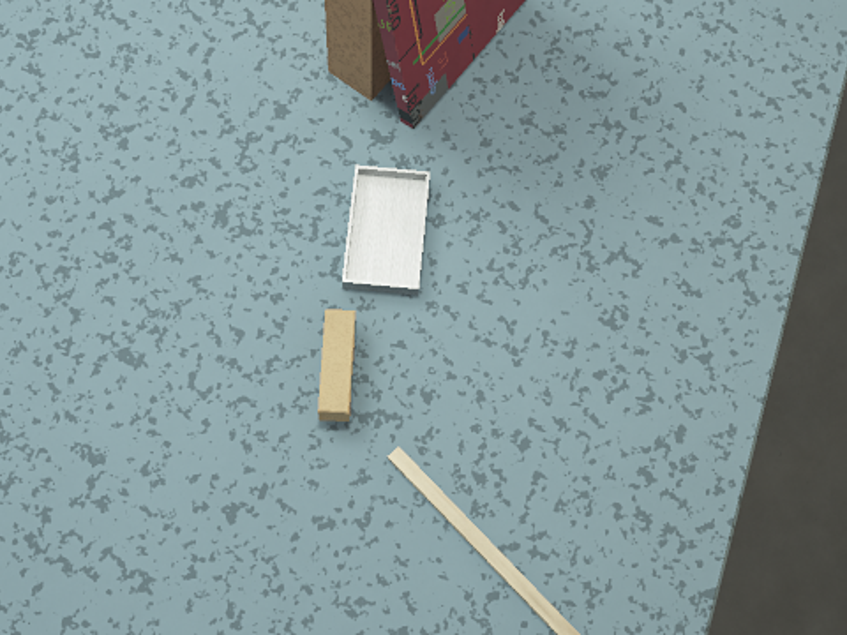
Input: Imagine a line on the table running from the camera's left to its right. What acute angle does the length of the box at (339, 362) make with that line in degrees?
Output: 87
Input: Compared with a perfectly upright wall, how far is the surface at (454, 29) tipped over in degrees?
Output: 11
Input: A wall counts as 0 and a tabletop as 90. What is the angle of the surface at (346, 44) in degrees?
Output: 0
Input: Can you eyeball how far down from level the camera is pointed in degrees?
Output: 69
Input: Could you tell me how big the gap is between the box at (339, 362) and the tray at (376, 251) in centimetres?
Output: 2
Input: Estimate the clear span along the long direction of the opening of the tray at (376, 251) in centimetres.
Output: 7
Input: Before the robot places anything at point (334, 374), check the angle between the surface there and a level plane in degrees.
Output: 0
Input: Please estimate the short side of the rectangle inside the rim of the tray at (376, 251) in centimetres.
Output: 4
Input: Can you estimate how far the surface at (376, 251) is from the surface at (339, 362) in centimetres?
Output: 8
